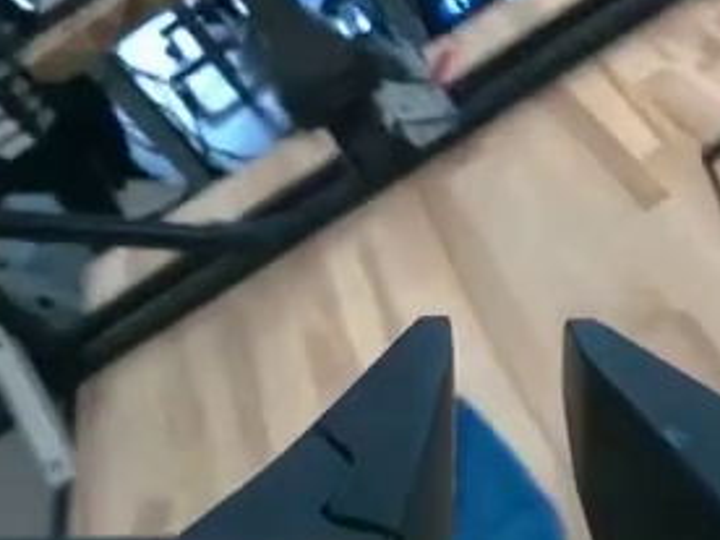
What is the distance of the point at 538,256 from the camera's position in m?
0.64

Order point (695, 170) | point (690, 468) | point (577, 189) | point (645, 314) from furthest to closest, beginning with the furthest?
point (577, 189), point (695, 170), point (645, 314), point (690, 468)

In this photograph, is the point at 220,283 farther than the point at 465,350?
Yes

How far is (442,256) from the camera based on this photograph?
2.305 ft

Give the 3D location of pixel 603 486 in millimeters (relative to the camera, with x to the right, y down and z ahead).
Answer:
(26, 23, 90)

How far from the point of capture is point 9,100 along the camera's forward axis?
1.94m

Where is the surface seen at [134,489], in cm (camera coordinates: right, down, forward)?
(-18.0, 17.6, 72.4)

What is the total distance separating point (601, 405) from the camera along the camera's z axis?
0.09m

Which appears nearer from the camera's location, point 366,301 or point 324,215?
point 366,301

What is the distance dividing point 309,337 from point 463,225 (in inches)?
6.30

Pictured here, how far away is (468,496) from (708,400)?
0.47 meters

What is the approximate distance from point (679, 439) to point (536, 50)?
77.1 centimetres

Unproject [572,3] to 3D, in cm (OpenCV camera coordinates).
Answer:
(21.3, -26.5, 81.0)

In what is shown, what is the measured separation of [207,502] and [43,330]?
0.890 feet

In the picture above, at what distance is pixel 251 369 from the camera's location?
0.74 metres

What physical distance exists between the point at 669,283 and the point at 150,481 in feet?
1.44

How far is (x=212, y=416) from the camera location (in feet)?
2.39

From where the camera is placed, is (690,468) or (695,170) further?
(695,170)

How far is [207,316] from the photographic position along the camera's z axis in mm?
830

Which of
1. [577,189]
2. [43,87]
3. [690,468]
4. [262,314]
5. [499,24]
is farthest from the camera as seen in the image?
[43,87]

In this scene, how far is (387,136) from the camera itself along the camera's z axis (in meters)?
0.78

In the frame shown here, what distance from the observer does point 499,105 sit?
2.564 feet
